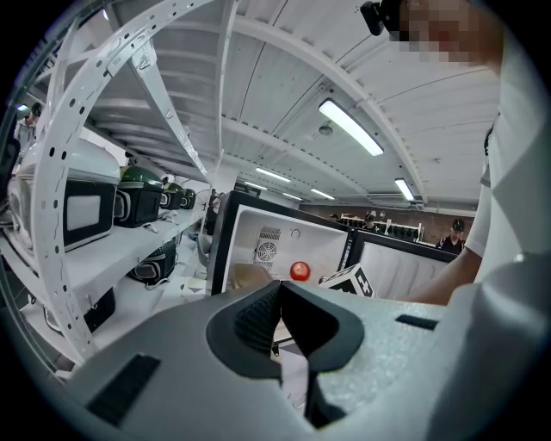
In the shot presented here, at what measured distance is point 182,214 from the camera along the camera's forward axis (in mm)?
1022

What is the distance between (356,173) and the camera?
310.6 centimetres

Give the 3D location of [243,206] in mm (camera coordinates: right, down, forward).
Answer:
(-67, -22, 253)

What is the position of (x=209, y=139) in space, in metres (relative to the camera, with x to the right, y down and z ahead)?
(-0.718, -0.836, 1.174)

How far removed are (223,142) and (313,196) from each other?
3.377 metres

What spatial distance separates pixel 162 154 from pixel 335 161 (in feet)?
10.829

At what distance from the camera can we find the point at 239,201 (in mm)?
248

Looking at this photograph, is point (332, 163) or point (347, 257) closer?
point (347, 257)

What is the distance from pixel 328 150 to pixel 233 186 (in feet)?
11.247

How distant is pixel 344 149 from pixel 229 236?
9.569 feet

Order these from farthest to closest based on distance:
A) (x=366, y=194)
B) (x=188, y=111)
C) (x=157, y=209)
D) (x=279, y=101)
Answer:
(x=366, y=194)
(x=279, y=101)
(x=188, y=111)
(x=157, y=209)

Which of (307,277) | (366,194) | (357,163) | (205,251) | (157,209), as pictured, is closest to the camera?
(307,277)

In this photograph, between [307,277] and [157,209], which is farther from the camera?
[157,209]

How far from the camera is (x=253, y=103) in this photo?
1703mm

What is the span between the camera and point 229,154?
395.8cm

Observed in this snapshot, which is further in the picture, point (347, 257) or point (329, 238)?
point (329, 238)

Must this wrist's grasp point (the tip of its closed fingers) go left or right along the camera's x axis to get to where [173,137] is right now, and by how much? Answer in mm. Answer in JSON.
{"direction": "left", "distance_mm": 382}

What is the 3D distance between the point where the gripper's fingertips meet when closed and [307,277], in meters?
0.419

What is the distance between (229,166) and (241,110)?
2.756 meters

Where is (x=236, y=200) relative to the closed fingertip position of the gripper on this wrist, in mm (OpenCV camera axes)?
(-87, -87, 136)

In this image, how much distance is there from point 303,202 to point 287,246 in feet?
15.058

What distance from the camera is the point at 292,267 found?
48.5 centimetres

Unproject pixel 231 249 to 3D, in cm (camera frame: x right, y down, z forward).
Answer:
(-9.3, 6.5, 25.1)

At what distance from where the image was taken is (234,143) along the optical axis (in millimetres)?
3142

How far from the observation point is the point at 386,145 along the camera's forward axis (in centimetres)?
166.9

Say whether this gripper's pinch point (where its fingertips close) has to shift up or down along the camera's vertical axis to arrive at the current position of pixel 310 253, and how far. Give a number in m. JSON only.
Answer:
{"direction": "down", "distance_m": 0.104}

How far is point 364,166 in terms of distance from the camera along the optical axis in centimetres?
263.5
